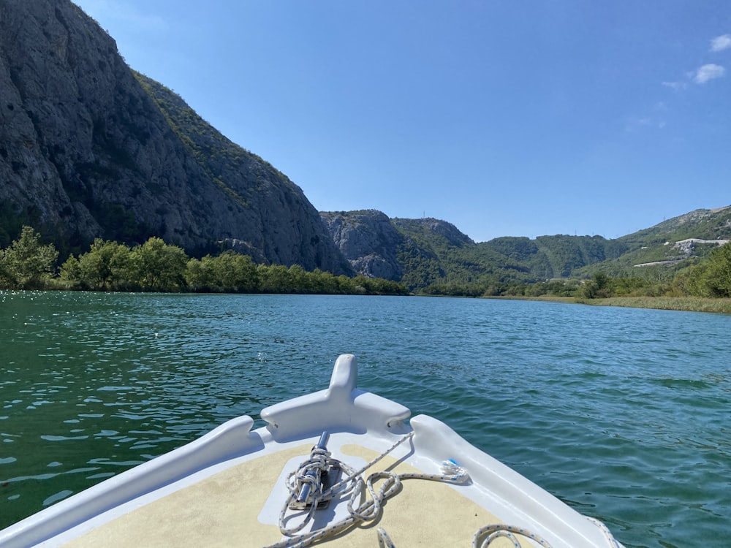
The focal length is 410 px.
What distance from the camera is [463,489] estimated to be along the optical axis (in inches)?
180

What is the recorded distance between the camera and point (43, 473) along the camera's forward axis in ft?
22.4

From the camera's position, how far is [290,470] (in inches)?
197

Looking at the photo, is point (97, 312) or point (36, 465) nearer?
point (36, 465)

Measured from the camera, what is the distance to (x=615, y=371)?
17.2 metres

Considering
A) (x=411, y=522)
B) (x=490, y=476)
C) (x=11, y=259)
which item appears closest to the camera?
(x=411, y=522)

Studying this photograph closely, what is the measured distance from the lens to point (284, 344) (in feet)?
76.4

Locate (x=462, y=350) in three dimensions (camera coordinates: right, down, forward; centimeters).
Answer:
(526, 415, 2217)

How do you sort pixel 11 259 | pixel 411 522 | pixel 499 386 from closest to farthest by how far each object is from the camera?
pixel 411 522
pixel 499 386
pixel 11 259

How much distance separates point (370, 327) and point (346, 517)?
3037cm

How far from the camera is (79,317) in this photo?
98.7 ft

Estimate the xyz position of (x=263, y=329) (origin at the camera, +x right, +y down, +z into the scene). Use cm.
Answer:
(-751, 412, 3006)

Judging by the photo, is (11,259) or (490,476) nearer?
(490,476)

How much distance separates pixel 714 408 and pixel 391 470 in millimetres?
12251

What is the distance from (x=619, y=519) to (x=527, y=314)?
200ft

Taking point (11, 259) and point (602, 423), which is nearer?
point (602, 423)

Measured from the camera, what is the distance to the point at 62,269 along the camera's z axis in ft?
248

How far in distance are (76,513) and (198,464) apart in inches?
53.7

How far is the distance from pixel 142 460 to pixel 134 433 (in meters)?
1.59

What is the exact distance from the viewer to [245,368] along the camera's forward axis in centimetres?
1616

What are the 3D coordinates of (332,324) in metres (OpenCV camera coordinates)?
(-2.94, 4.50, 36.16)

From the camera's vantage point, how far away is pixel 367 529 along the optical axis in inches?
149

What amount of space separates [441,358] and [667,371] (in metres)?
9.38
